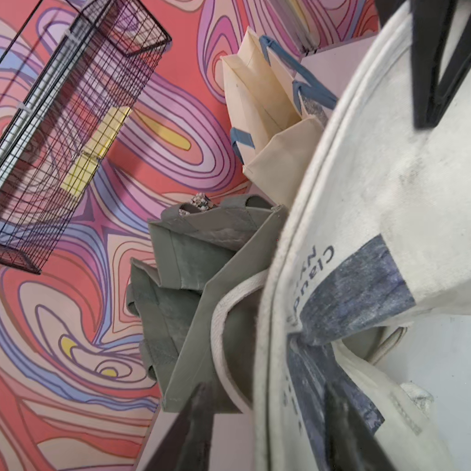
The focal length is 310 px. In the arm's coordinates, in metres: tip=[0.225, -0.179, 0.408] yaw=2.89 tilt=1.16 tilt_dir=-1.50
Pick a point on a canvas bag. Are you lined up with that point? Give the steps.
Canvas bag: pixel (425, 223)
Going straight down, the gripper lands at: (461, 431)
Error right in the image: about 0.052 m (measured parallel to the ground, though from here the point appears left of the landing spot)
Error up in the image: about 0.091 m
Image right, in the arm's axes = (cos(yaw), sin(yaw)) = (cos(2.89), sin(2.89)) = (-0.969, 0.249)
Image up, in the arm's axes = (-sin(yaw), cos(yaw)) = (-0.249, -0.969)
Move = error right * image right + error up * image up = 0.052 * (-0.969, 0.249) + 0.091 * (-0.249, -0.969) = (-0.073, -0.075) m
New position = tip + move = (0.225, -0.179) + (-0.073, -0.075) = (0.152, -0.254) m
Distance to move = sqrt((-0.073)^2 + (-0.075)^2) = 0.105 m
Lined up (within 0.02 m)? 0.105 >= 0.02, so no
